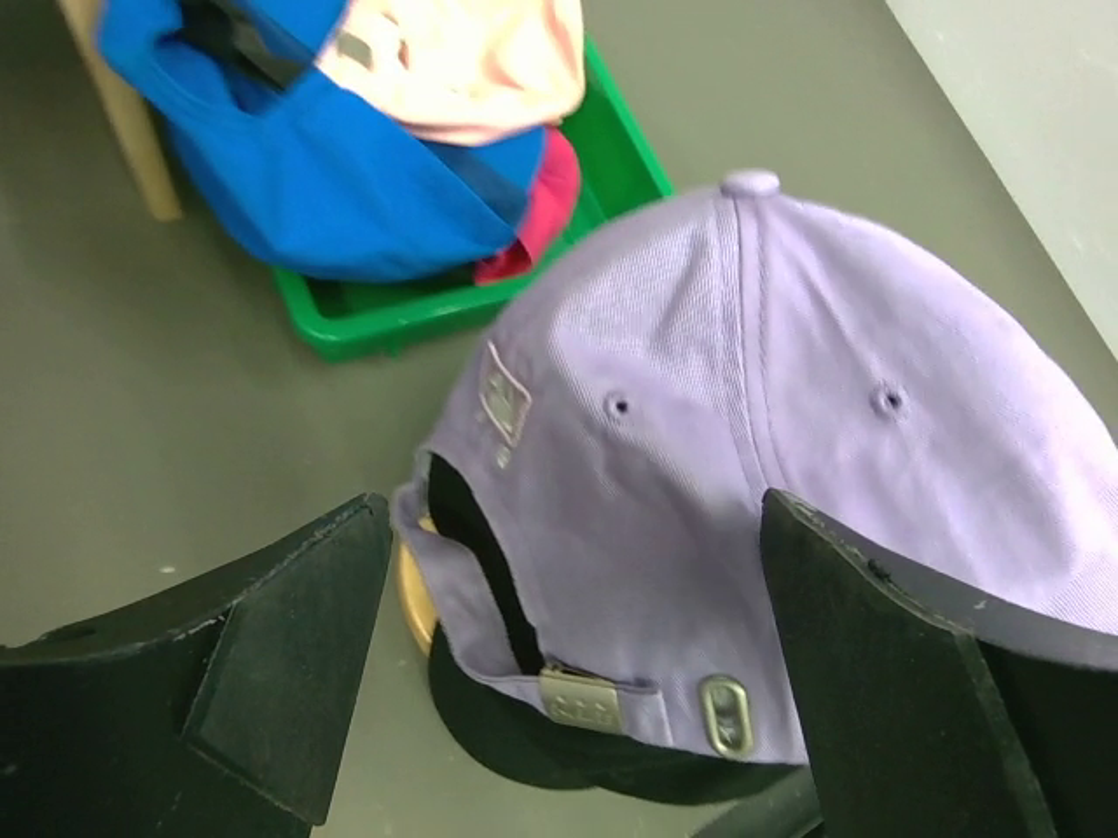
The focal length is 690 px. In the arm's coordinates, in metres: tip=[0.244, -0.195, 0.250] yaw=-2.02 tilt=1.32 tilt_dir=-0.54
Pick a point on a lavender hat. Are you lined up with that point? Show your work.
Lavender hat: pixel (743, 339)
Spot straight below the gripper: (530, 544)
Offset right in the picture ≈ 0.039 m
Offset up in the picture ≈ 0.043 m
Picture right, in the arm's axes = (cos(yaw), sin(yaw)) = (cos(-2.02), sin(-2.02)) = (-0.434, -0.901)
Picture up, in the arm's axes = (-sin(yaw), cos(yaw)) = (0.901, -0.434)
Move = offset right × picture right + offset up × picture up = 0.039 × (-0.434, -0.901) + 0.043 × (0.901, -0.434) = (0.022, -0.054) m
Goal = tip + move = (0.244, -0.195) + (0.022, -0.054) = (0.266, -0.249) m
Distance to move = √(0.022² + (-0.054)²) = 0.058 m
Lined up (within 0.02 m)? 0.058 ≥ 0.02, so no
